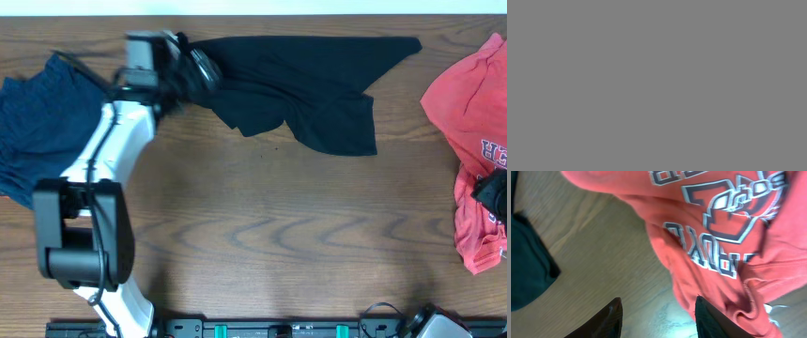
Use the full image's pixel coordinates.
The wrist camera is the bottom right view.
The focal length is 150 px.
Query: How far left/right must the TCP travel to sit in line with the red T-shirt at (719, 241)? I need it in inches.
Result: right 2.9
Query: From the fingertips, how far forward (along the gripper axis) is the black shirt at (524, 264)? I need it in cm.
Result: 17.6
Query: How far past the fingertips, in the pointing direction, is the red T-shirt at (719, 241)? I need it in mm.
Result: 99
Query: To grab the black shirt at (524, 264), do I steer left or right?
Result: left
